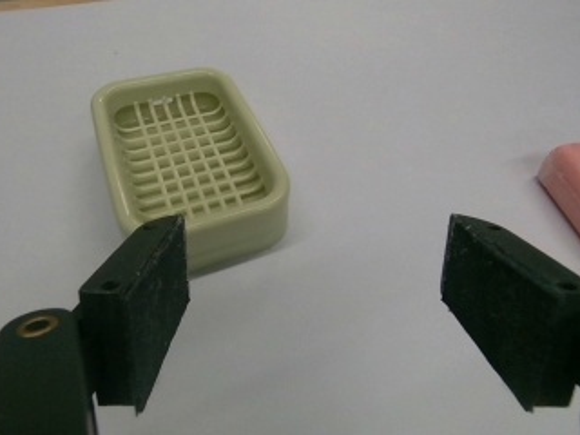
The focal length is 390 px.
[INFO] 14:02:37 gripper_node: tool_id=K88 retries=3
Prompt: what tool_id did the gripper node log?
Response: The logged tool_id is K88.

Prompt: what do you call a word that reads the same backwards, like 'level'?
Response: A palindrome

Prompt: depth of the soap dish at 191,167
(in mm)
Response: Roughly 217 mm.

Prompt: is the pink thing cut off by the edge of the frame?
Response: Yes, at the right edge.

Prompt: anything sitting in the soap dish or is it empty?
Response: The soap dish is empty, with no soap on its grid.

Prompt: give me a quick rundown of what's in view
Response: A pale green soap dish with a grid insert sits on a plain, light-coloured surface. Part of a pink object shows at the right edge. Two dark gripper fingers come in from the lower left and lower right.

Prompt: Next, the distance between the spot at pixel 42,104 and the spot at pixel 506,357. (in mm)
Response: Roughly 299 mm.

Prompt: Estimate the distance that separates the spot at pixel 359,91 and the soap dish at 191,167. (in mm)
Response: Roughly 155 mm.

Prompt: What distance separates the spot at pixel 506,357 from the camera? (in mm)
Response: Roughly 80 mm.

